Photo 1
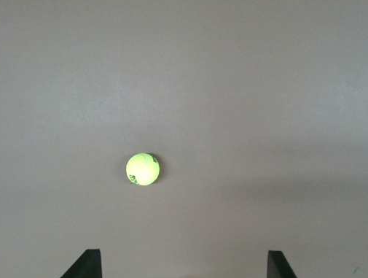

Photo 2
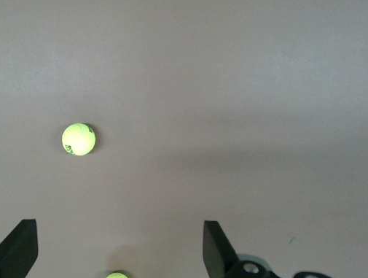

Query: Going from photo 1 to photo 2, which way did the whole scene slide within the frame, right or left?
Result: left
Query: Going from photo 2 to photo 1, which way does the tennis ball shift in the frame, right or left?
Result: right
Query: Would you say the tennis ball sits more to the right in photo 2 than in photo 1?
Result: no
